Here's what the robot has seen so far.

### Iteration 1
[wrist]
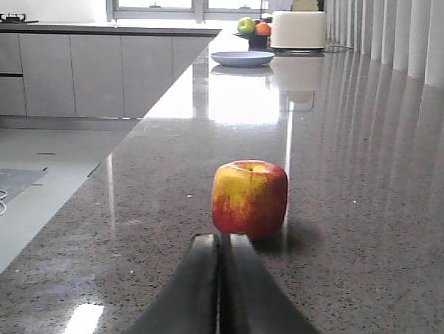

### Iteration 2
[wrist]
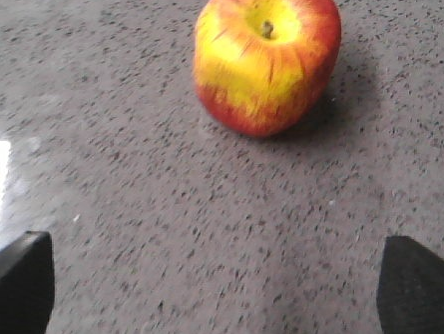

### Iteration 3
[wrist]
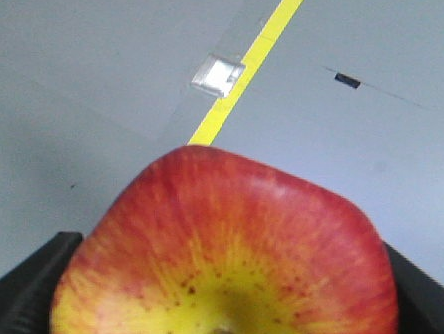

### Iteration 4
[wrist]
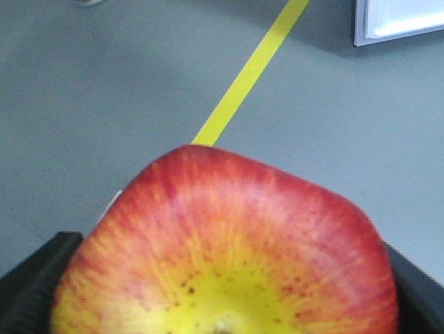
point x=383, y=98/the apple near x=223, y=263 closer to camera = apple near x=223, y=263
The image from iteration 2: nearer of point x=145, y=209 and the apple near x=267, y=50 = apple near x=267, y=50
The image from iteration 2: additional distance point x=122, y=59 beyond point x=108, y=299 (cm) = 3.8
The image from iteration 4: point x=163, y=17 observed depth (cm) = 145.7
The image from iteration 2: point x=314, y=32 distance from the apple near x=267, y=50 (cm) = 2.1
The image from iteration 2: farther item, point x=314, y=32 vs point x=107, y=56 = point x=107, y=56
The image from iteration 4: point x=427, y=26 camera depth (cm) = 113.3
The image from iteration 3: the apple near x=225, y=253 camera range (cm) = 9.4
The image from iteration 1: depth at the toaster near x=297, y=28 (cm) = 207.1
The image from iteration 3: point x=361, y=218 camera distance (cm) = 10.1
